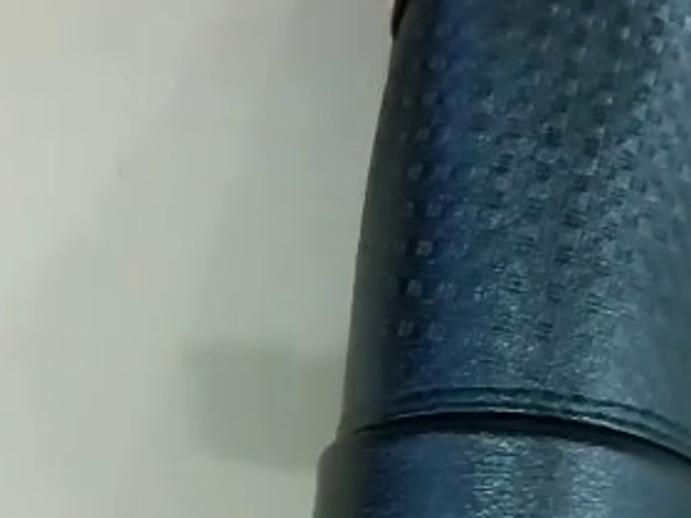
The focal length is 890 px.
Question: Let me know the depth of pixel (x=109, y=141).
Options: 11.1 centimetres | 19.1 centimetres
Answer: 19.1 centimetres

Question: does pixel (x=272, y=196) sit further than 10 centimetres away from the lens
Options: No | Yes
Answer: Yes

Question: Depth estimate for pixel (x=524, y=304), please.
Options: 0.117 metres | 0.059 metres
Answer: 0.117 metres

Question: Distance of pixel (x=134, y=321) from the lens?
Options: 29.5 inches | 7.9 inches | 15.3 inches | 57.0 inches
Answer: 7.9 inches

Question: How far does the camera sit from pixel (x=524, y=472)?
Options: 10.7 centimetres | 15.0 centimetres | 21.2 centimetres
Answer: 10.7 centimetres

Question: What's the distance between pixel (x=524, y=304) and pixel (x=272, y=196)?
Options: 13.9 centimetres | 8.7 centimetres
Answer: 8.7 centimetres

